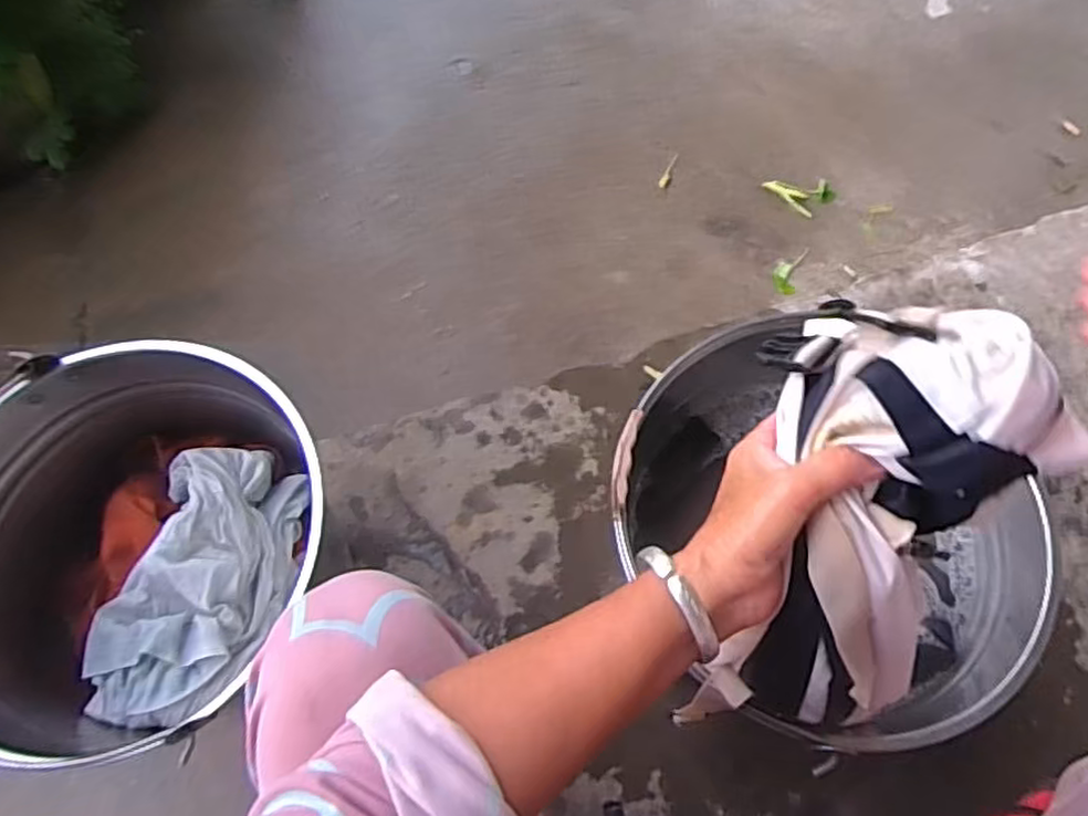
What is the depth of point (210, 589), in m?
0.611
